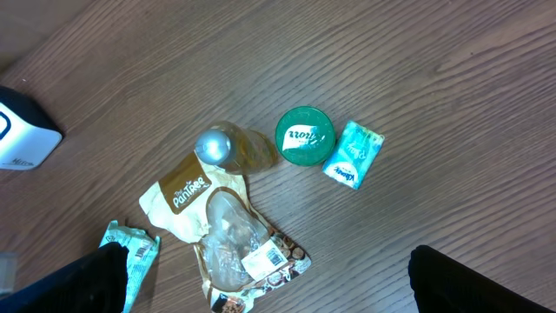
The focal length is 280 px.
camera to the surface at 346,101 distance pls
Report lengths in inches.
Approximately 14.9 in.

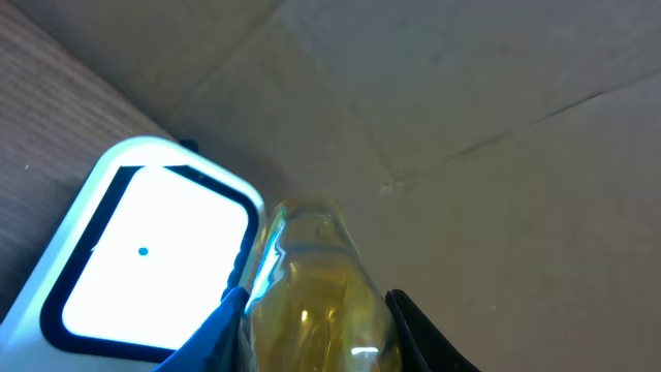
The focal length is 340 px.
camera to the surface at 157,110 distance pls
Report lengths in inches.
Approximately 10.4 in.

